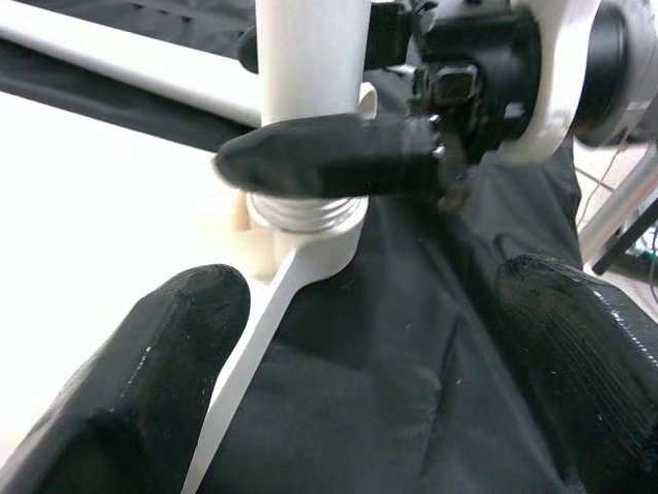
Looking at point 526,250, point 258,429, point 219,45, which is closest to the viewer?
point 258,429

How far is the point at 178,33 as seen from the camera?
338 mm

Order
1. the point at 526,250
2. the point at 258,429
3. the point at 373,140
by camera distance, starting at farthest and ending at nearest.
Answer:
the point at 526,250, the point at 258,429, the point at 373,140

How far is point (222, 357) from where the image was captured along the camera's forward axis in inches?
3.47

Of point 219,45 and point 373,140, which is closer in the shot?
point 373,140

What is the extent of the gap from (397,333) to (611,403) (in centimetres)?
14.9

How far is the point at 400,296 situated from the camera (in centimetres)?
22.1

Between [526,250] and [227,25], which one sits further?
[227,25]

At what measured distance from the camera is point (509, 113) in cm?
13.8

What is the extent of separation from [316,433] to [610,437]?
130 mm

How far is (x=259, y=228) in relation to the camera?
21.3cm

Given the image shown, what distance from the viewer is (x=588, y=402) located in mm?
65

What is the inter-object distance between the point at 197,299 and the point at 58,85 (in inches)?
11.12

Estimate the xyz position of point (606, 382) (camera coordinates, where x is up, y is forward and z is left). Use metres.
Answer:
(-0.020, 0.061, -0.041)

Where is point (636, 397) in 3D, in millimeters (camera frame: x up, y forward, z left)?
(-21, 58, -43)

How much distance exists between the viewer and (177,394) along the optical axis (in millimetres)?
68

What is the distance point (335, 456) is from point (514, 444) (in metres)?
0.078

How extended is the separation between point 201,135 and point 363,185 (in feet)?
0.550

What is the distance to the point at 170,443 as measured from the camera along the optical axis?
66 millimetres

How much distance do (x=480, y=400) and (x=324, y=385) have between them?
0.071m

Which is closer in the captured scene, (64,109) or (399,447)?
(399,447)

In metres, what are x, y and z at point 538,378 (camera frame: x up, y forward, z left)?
(-0.026, 0.082, -0.041)

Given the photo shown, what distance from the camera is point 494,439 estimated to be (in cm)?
18.0
